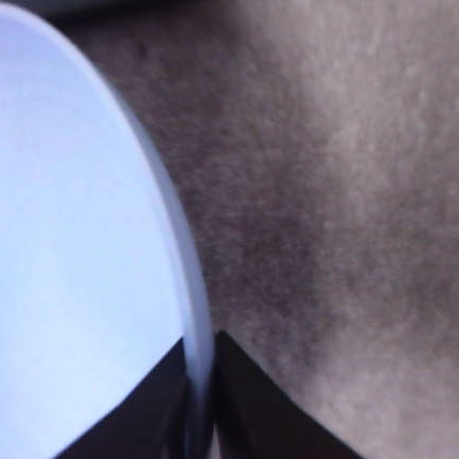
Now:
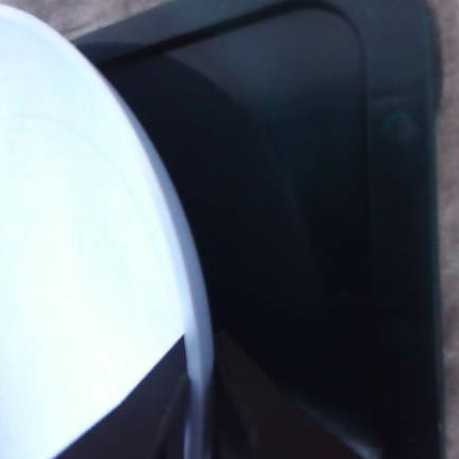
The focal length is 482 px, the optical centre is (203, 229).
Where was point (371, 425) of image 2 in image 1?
out of view
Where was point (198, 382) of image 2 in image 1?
moved
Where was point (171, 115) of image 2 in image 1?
out of view
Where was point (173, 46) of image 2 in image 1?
out of view
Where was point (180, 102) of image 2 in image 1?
out of view
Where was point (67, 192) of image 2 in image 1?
out of view
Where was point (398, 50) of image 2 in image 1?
out of view
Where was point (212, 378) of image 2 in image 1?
on the gripper
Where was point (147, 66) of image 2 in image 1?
out of view
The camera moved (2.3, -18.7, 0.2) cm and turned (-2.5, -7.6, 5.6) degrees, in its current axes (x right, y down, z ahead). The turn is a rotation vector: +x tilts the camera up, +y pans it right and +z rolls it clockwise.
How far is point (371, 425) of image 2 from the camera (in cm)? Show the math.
Same point in image 1: out of view, so can't triangulate
Depth ~ 10.6 cm
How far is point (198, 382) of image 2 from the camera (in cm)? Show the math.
Same point in image 1: it moved, so can't triangulate
Depth ~ 9.8 cm
